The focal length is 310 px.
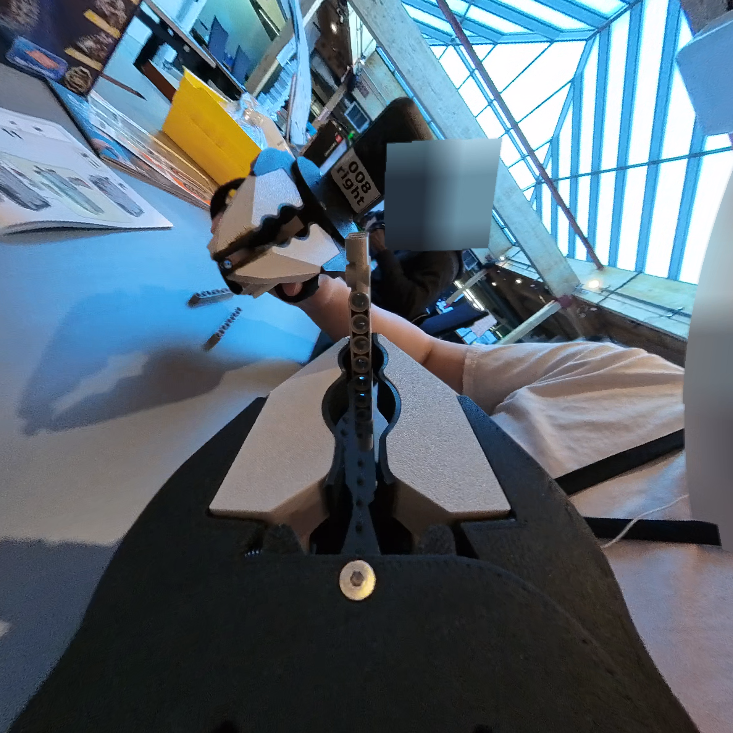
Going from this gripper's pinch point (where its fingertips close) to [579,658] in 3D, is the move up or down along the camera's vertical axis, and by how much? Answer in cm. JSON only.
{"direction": "down", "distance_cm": 5.4}

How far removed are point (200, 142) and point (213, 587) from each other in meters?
0.71

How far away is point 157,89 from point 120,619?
103.3 centimetres

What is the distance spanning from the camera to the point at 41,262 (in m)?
0.19

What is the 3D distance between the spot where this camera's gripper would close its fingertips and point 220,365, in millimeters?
159

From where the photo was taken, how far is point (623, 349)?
0.36m

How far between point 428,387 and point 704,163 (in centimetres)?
652.6

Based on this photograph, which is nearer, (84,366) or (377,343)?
(377,343)

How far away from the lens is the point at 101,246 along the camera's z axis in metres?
0.24

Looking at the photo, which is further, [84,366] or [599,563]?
[84,366]

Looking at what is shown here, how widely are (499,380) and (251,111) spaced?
722 mm

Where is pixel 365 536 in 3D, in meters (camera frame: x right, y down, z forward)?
(0.000, 0.126, 0.227)

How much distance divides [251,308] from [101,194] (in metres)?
0.16

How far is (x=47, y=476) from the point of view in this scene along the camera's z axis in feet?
0.42

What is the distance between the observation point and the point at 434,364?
475mm

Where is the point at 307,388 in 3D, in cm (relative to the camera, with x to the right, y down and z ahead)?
(-1.9, 0.7, 10.0)

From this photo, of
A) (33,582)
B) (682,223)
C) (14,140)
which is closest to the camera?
(33,582)

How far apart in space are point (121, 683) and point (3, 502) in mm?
128

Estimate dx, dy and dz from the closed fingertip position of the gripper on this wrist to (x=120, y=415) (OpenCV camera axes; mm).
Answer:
(-134, 41, 15)

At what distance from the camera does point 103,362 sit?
0.18 metres

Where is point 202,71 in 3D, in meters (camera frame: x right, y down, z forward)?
(-1.914, -3.451, 3.599)

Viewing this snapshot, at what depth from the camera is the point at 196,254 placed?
1.137ft

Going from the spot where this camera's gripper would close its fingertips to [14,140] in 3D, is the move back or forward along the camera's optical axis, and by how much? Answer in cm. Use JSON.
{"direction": "forward", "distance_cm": 8.9}

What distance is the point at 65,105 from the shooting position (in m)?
0.34

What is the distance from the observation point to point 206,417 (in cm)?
21.0

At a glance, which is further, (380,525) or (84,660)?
(380,525)

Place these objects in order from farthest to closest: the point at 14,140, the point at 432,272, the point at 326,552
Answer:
the point at 432,272 → the point at 14,140 → the point at 326,552
